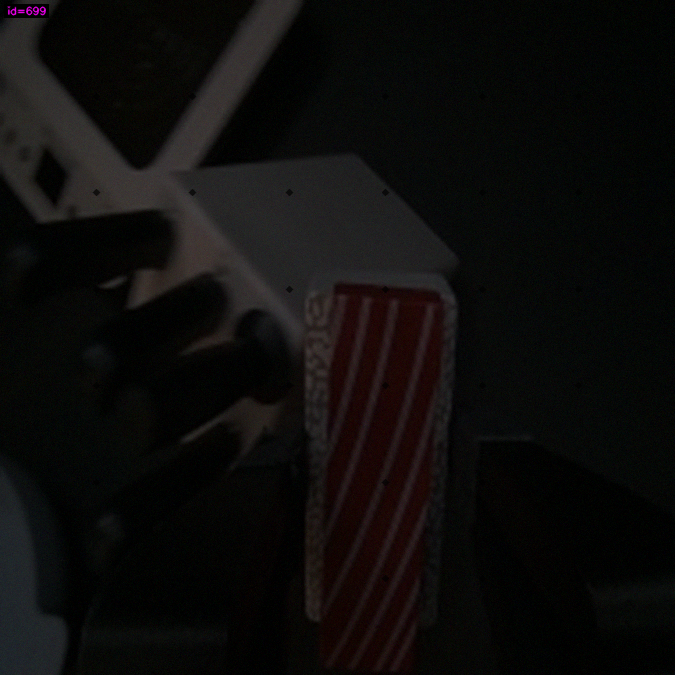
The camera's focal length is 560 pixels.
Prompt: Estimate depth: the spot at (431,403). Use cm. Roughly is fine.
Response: 13 cm

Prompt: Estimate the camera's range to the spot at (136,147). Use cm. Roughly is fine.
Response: 31 cm

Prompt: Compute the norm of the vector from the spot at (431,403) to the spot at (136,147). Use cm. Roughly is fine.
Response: 25 cm

